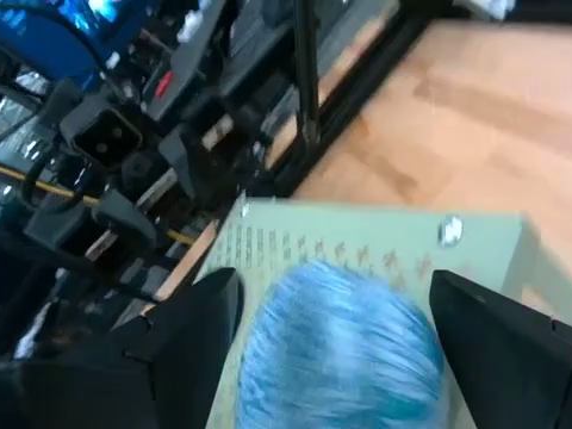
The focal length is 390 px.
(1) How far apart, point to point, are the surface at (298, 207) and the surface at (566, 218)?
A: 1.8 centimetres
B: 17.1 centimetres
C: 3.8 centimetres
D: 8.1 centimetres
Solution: B
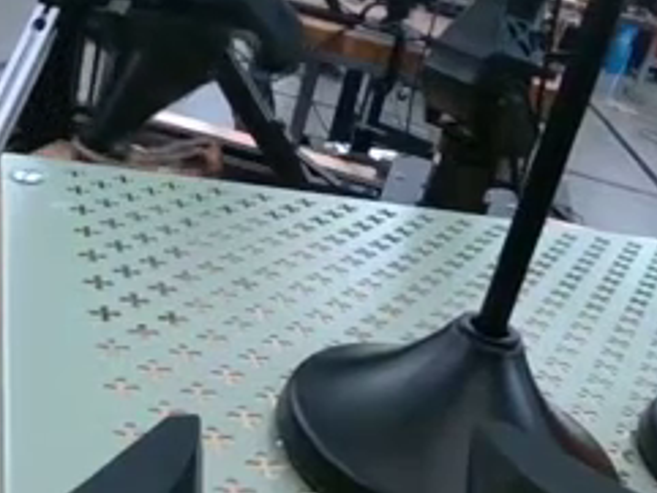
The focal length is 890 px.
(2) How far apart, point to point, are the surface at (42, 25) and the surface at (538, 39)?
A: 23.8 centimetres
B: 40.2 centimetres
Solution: B
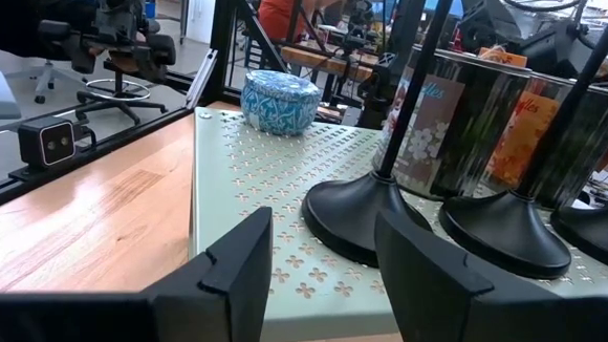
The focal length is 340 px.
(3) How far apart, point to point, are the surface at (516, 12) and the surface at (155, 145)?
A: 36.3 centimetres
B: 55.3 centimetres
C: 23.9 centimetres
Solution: B
